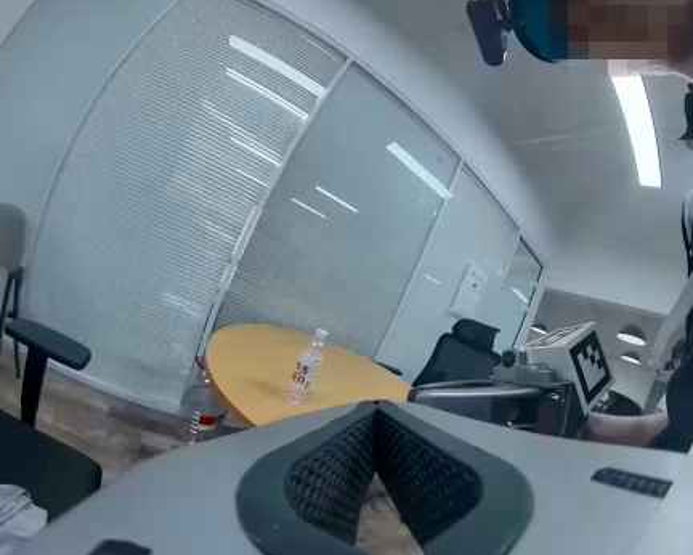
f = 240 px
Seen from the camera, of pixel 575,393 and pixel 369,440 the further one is pixel 575,393.
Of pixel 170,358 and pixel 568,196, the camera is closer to pixel 170,358.
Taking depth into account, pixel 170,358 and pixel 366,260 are 1.28m apart.
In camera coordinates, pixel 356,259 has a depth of 1.49m.
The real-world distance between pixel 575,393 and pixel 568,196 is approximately 3.30m.
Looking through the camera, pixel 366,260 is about 1.51m away.
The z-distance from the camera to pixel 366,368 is 1.21m.
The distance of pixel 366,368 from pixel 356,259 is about 0.65m.
